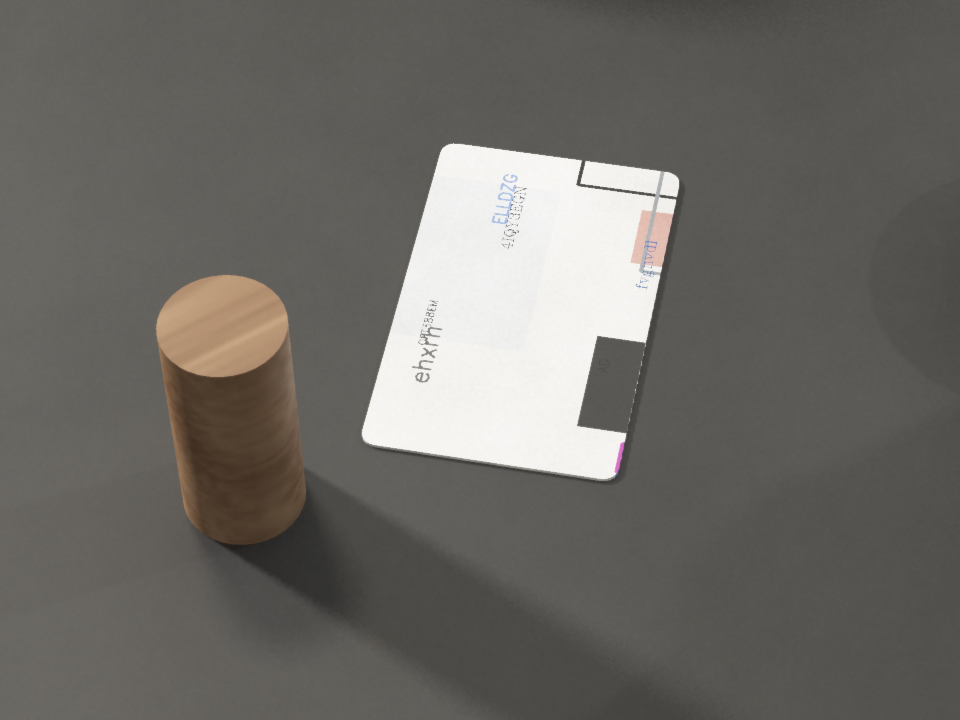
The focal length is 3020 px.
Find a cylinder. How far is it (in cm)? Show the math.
Position in the image: (232, 408)
Endpoints: (170, 416), (296, 402)
Span in pixels = √((296 - 170)² + (416 - 402)²) = 127 px
True span ≈ 2.5 cm
Distance = focal length × true span / span in pixels = 3020 × 2.5 / 127 = 59.4 cm
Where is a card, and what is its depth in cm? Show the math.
Position in the image: (524, 313)
Endpoints: (403, 284), (646, 336)
Span in pixels = √((646 - 403)² + (336 - 284)²) = 249 px
True span ≈ 5.4 cm
Distance = focal length × true span / span in pixels = 3020 × 5.4 / 249 = 65.5 cm
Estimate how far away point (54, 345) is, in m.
0.645
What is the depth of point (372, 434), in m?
0.627
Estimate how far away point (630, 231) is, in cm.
66.1
